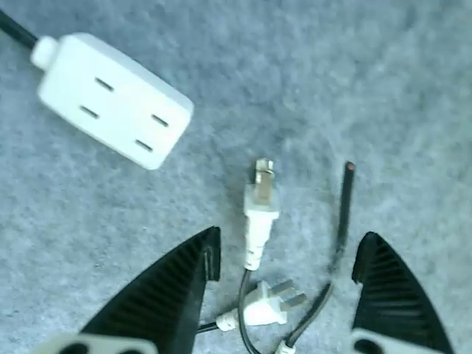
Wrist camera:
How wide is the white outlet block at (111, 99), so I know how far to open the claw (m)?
0.033 m

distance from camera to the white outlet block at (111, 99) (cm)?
12.0 cm

